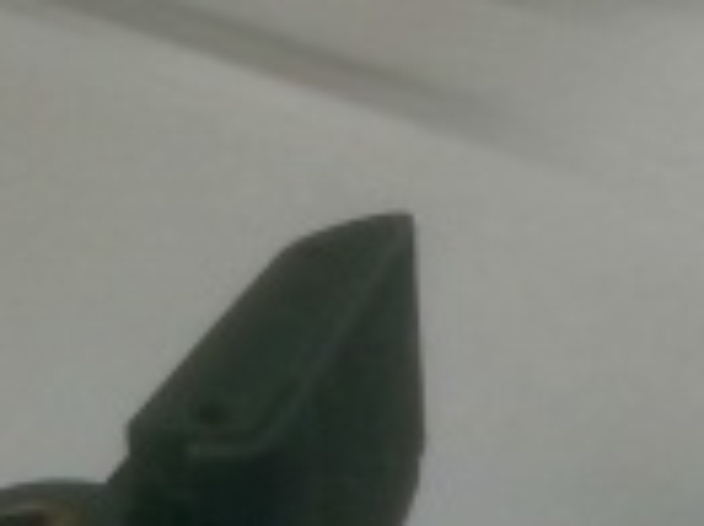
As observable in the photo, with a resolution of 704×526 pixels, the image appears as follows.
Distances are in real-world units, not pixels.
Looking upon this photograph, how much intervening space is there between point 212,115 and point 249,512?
0.183m

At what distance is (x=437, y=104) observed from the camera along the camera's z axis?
0.230 meters

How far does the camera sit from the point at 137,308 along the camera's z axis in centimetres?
21.6

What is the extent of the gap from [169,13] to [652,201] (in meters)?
0.124

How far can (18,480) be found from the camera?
0.651 feet

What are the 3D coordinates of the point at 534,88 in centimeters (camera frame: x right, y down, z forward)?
(3.6, -3.4, 22.6)

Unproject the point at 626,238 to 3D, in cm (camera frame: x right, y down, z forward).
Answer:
(4.7, -0.4, 19.6)

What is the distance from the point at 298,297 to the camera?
84 millimetres

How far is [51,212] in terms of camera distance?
9.34 inches

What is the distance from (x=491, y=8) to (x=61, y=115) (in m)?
0.089

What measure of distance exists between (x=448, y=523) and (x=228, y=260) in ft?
0.230

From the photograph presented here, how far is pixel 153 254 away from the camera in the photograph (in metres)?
0.223

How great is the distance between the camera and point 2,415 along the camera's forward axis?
0.207 metres

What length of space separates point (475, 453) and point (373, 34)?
0.106 meters

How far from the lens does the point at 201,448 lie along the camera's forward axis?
0.069 m

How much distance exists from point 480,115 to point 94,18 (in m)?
0.097

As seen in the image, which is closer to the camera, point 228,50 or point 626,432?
point 626,432

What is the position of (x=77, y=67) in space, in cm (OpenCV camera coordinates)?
(-5.5, -4.2, 26.6)

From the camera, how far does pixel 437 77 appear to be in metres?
0.235
